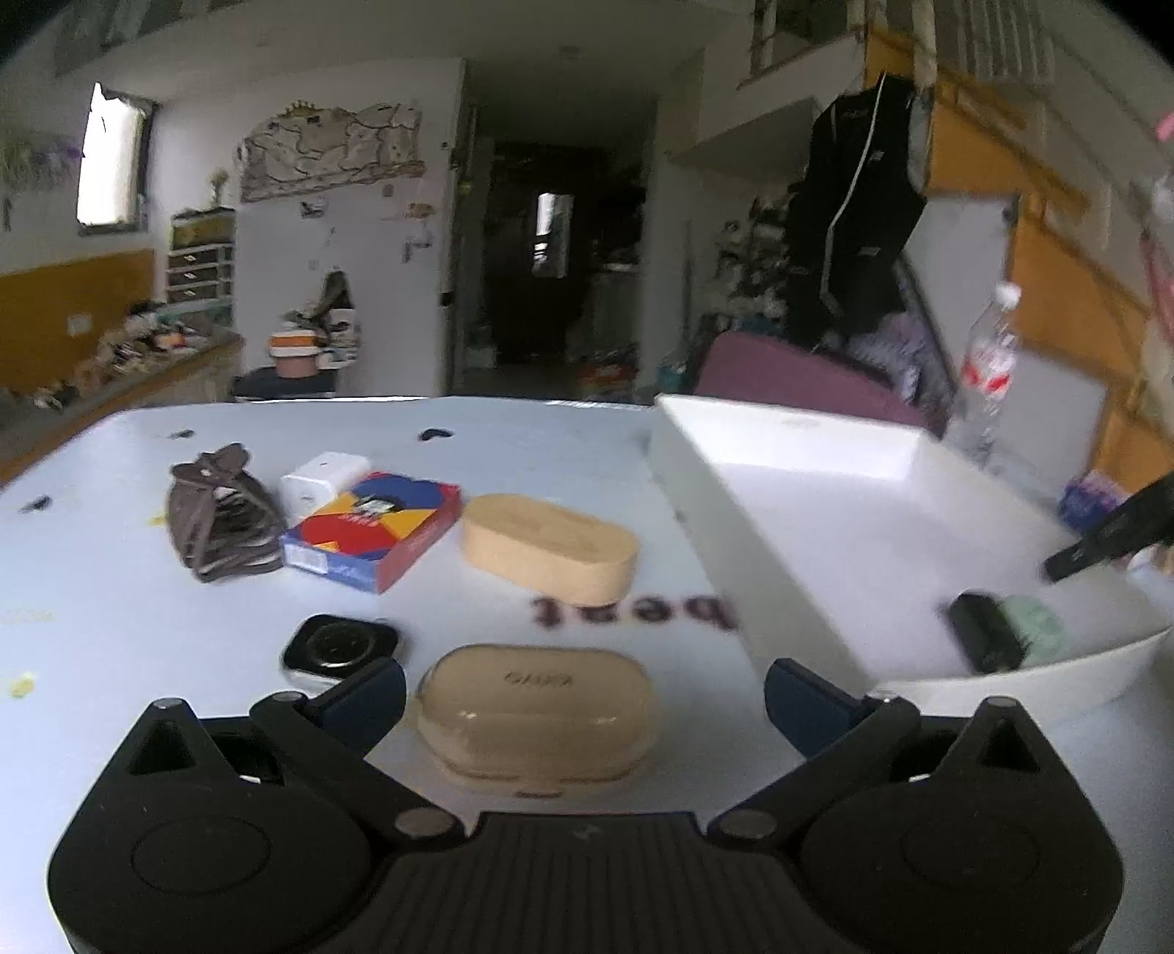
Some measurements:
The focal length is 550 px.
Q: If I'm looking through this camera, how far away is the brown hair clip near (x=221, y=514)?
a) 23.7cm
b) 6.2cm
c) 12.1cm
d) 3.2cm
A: a
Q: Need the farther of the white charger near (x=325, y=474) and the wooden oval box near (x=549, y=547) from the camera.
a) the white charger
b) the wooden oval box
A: a
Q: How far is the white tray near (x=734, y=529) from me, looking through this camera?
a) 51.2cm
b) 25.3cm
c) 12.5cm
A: b
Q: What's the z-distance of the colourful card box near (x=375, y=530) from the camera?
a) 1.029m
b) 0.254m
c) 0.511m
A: b
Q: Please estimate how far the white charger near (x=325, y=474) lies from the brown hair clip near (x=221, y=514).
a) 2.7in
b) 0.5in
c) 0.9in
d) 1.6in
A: a
